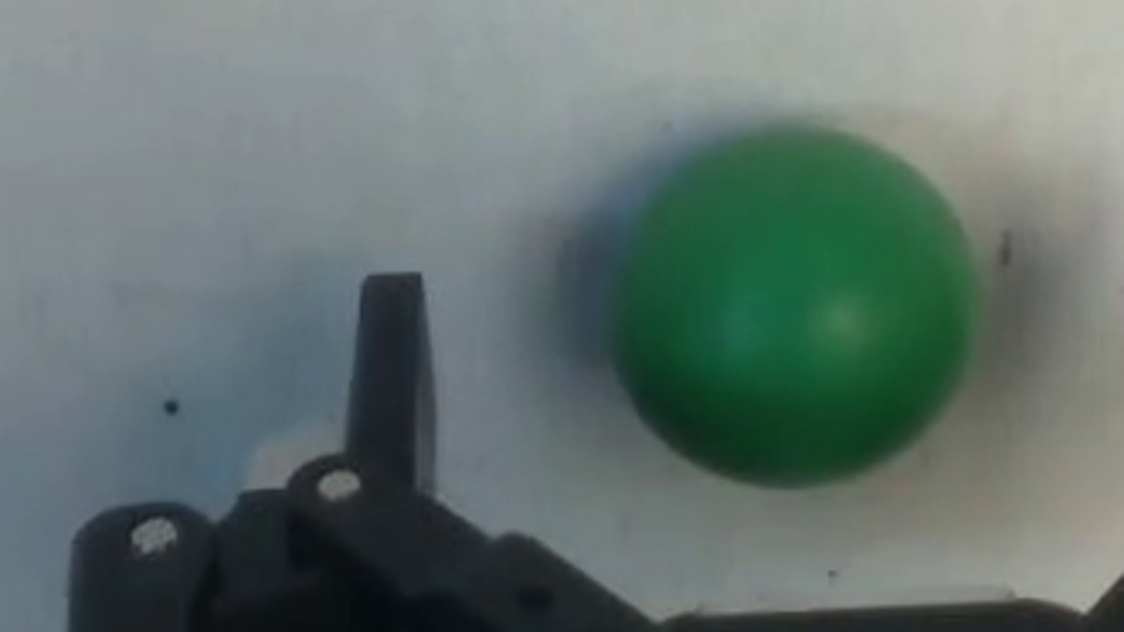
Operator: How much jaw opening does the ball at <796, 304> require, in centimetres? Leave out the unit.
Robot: 4.2
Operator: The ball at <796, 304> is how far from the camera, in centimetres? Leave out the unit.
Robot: 22.9
